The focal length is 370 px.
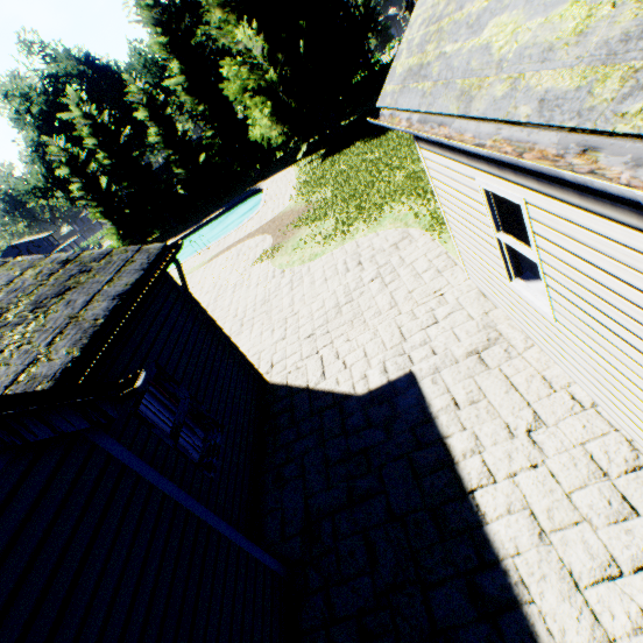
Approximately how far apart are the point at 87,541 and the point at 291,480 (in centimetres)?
342

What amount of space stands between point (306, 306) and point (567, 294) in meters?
6.94

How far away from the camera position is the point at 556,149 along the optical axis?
2.28 metres

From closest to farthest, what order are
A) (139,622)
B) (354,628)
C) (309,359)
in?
(139,622), (354,628), (309,359)

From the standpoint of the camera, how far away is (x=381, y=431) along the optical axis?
5577 millimetres

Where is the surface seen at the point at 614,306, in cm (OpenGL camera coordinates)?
(232, 11, -295)

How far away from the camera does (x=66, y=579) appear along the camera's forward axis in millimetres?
2440

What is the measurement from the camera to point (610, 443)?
392cm

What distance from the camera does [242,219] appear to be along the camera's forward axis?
31.9 metres

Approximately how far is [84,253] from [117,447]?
3.88m

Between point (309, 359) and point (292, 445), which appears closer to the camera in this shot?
point (292, 445)

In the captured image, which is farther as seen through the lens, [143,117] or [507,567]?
[143,117]

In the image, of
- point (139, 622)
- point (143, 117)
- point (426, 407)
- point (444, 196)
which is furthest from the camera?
point (143, 117)

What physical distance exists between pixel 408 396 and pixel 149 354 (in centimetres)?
388

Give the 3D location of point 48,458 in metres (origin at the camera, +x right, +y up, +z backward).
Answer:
(-1.99, -1.00, -2.71)

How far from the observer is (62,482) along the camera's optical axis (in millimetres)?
2717

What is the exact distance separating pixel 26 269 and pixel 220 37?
2830 centimetres

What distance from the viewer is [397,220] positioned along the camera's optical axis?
11211 millimetres

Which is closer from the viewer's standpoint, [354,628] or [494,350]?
[354,628]

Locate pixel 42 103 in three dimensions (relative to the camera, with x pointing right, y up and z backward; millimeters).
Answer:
(-32982, 25827, -44601)

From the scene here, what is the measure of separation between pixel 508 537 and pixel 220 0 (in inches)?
1160

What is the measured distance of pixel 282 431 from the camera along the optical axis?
6.72 m

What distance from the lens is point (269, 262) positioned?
47.5ft
